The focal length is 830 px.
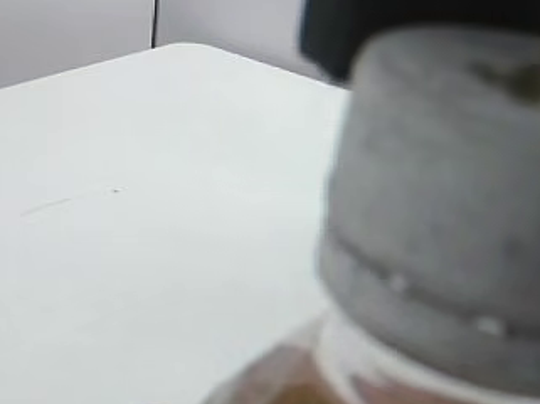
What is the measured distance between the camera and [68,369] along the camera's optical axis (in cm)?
35.9

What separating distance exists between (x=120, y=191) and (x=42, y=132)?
9.4 centimetres

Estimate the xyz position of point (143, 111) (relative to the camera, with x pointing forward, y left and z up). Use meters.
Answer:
(0.625, 0.091, 0.066)

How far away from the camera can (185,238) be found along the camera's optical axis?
468mm

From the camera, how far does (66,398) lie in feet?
1.126

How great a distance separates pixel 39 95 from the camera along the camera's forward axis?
630mm

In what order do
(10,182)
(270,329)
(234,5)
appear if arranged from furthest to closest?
(234,5) → (10,182) → (270,329)

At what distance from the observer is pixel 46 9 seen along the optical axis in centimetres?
74.5

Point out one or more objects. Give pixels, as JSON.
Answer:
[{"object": "cap", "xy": [480, 196]}]

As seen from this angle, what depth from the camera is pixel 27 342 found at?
372mm

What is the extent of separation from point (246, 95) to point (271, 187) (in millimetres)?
170

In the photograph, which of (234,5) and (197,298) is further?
(234,5)

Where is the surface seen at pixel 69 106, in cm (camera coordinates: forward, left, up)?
(61.4, 14.0, 6.7)

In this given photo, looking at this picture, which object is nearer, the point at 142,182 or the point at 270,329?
the point at 270,329

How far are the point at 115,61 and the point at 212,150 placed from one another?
0.597ft

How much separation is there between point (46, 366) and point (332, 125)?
0.348 m

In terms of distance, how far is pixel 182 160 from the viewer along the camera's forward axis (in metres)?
0.557

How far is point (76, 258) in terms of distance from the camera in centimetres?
43.7
